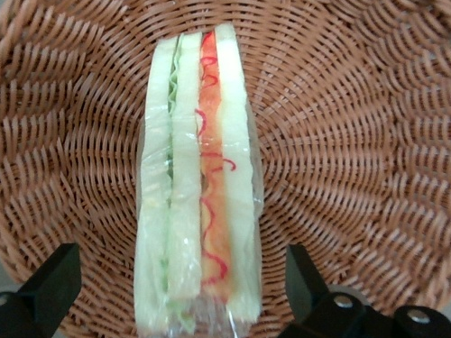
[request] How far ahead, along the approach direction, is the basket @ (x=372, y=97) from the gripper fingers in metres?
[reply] 0.070 m
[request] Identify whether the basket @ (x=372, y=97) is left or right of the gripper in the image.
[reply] right
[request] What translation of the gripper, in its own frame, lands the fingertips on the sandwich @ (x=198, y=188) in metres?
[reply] right 0.007 m, up 0.035 m, back 0.015 m
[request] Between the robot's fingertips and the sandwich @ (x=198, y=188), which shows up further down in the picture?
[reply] the robot's fingertips
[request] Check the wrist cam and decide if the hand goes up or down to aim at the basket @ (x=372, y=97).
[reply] up
